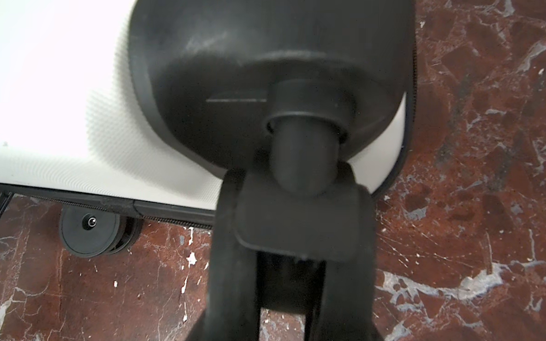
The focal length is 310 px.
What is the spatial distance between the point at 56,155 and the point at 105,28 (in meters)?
0.042

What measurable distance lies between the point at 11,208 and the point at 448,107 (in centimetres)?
47.8

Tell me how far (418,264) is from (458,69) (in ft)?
0.532

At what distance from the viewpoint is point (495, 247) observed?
0.237m

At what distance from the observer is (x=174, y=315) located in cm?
29.5

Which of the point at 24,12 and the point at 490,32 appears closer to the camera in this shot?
the point at 24,12

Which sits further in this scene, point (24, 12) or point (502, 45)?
point (502, 45)

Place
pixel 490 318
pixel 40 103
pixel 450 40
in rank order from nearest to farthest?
pixel 40 103 → pixel 490 318 → pixel 450 40

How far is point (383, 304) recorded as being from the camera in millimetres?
251

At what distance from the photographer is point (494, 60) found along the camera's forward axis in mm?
262

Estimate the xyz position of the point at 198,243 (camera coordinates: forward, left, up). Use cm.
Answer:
(30.2, 6.9, -6.3)

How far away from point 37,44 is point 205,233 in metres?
0.225

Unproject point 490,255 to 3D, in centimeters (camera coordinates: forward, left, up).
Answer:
(23.7, -16.4, -5.9)

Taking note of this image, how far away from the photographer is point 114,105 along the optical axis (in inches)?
3.62

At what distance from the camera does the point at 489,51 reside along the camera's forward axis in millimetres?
264

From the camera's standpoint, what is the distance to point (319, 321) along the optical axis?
0.065 m

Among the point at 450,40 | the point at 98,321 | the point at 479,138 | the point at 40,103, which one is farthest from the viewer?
the point at 98,321

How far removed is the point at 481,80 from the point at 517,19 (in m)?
0.063

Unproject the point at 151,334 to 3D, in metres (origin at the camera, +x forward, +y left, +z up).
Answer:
(0.297, 0.110, -0.138)

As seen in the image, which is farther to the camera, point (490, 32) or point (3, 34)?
point (490, 32)

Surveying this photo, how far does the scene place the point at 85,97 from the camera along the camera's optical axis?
91 mm

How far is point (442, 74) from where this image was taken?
0.890 feet

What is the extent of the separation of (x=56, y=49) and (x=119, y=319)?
0.922 feet
